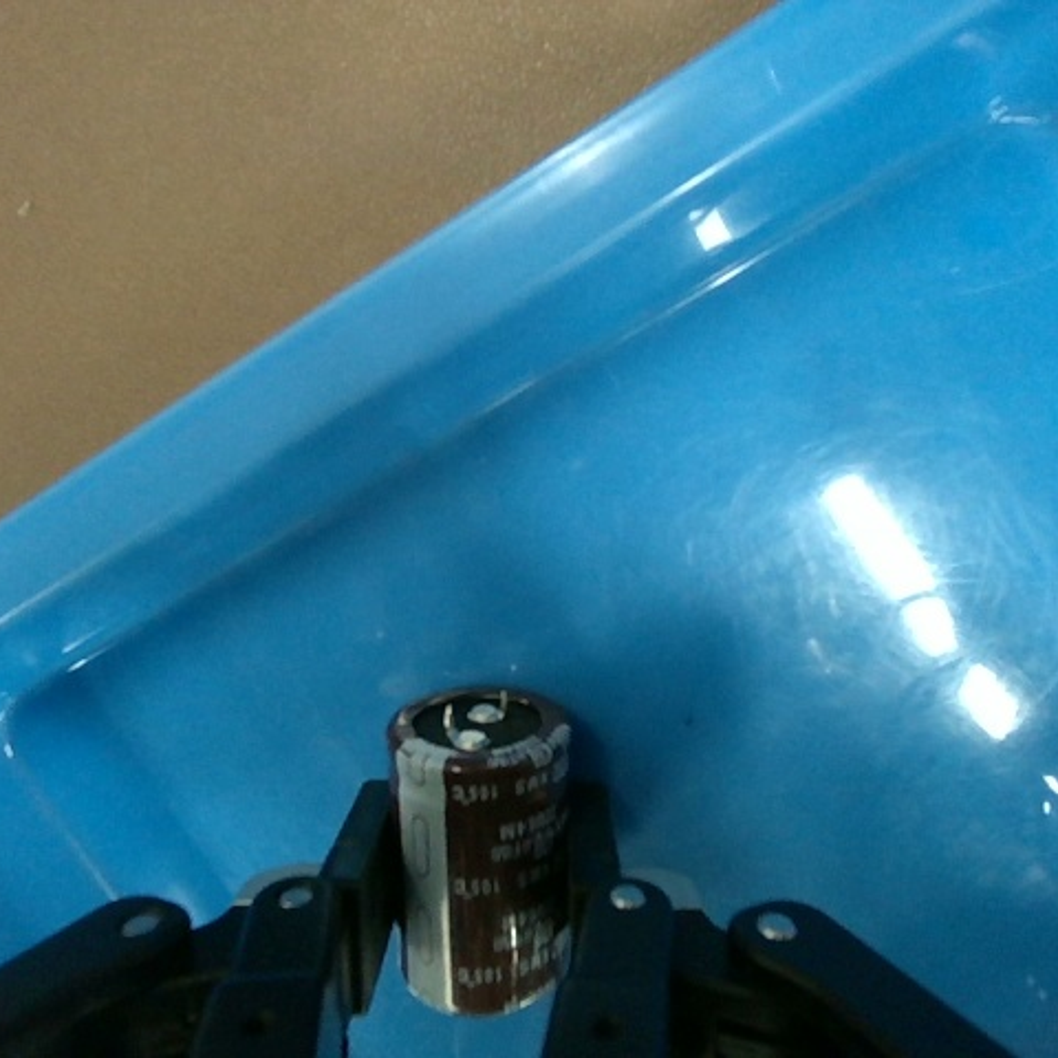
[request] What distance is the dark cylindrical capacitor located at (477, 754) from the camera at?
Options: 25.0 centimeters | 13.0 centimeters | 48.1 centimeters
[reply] 13.0 centimeters
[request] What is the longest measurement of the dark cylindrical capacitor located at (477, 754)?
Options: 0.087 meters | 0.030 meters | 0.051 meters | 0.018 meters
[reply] 0.051 meters
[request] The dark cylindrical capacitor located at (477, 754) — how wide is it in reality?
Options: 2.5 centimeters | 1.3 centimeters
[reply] 2.5 centimeters
